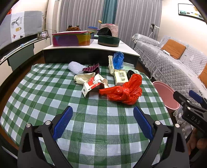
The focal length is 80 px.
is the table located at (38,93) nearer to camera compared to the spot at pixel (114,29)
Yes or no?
Yes.
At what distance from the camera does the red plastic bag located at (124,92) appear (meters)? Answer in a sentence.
The camera is separated from the red plastic bag located at (124,92) by 0.225 m.
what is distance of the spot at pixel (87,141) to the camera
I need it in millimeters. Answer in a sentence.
The depth of the spot at pixel (87,141) is 150 mm.
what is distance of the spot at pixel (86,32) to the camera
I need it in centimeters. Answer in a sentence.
The camera is separated from the spot at pixel (86,32) by 37.6 cm.
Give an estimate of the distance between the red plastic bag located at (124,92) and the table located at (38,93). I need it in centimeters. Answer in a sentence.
The Euclidean distance from the red plastic bag located at (124,92) to the table located at (38,93) measures 30.7 cm.
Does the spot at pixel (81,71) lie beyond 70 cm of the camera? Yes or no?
No.
